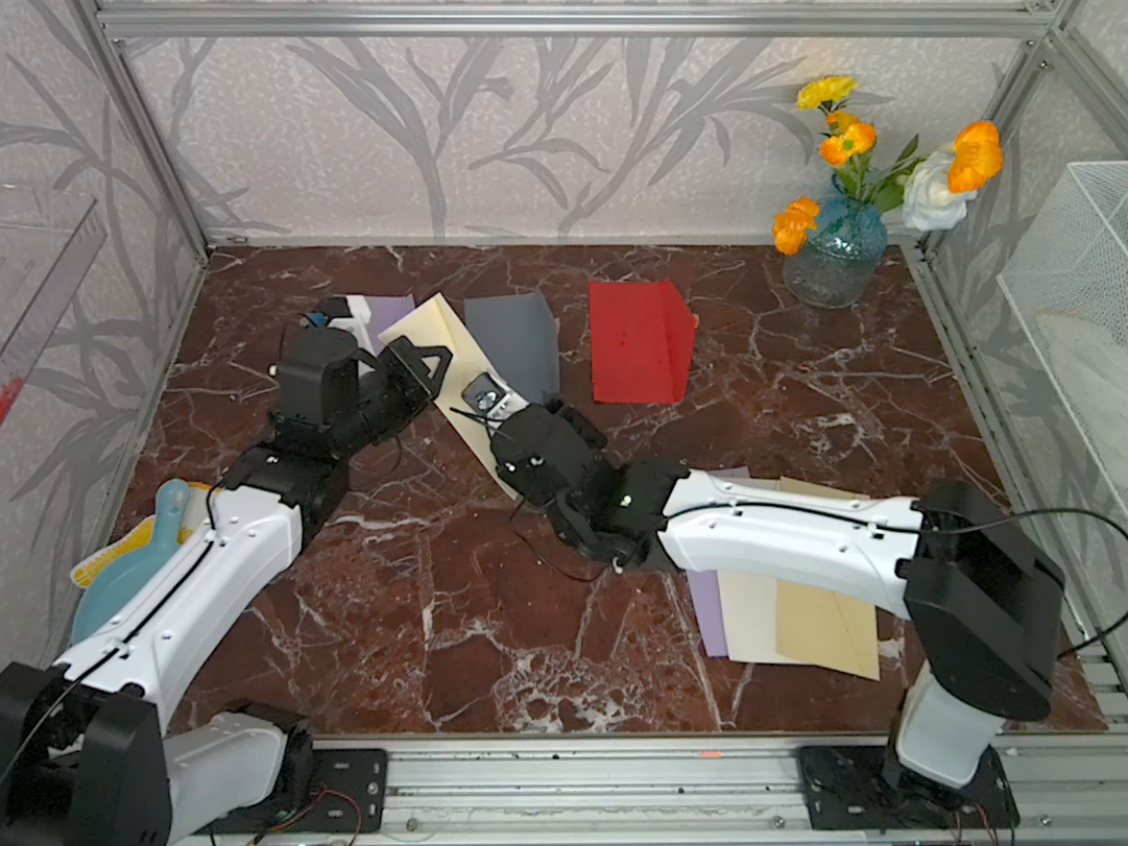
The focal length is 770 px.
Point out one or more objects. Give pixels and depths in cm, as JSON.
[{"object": "grey envelope with gold seal", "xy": [519, 336], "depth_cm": 112.0}, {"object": "red envelope", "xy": [643, 333], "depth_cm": 112.3}, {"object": "pale yellow envelope", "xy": [430, 327], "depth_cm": 84.6}, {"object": "lilac envelope with gold seal", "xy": [380, 320], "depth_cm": 79.1}, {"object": "blue glass vase", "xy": [838, 262], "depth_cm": 107.5}, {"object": "aluminium base rail", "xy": [1079, 791], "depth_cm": 76.5}]
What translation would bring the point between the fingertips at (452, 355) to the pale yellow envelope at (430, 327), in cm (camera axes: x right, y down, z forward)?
-2.6, -3.0, 2.0
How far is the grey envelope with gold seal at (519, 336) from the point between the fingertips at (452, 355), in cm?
30.2
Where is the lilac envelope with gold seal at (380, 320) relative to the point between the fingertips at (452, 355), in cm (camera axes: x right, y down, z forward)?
-7.1, -3.8, -3.4
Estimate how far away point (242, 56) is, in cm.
101.7
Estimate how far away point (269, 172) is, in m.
1.169
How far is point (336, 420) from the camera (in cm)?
67.1
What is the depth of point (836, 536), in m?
0.501
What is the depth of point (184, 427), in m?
1.024
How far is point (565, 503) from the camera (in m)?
0.621
